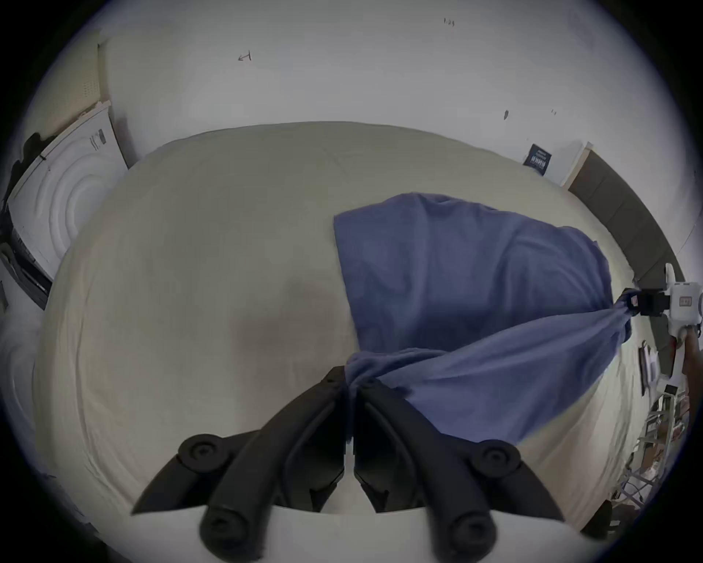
### depth from camera for the surface at (223, 166)
Round it. Spell it out.
Thirty-three centimetres.

### How much distance lies between the surface at (357, 131) and the surface at (301, 147), point to point? Round it. Spell it out.
Twenty-two centimetres.

### How far is the surface at (377, 140) from me, looking through this camera? Round it. Spell it out.
Forty-five centimetres.

### At what distance from the camera does the surface at (493, 132) appear? Round it. Spell it out.
Fifty-seven centimetres.

### Could you estimate how far the surface at (301, 147) is from the camera? Round it. Spell it out.
Thirty-nine centimetres.

### Tell me how far into the scene the surface at (393, 140) sits, measured from the camera. Round it. Spell it out.
Forty-six centimetres.

### Could you check if the surface at (357, 131) is closer to the camera than 120 centimetres?
Yes.

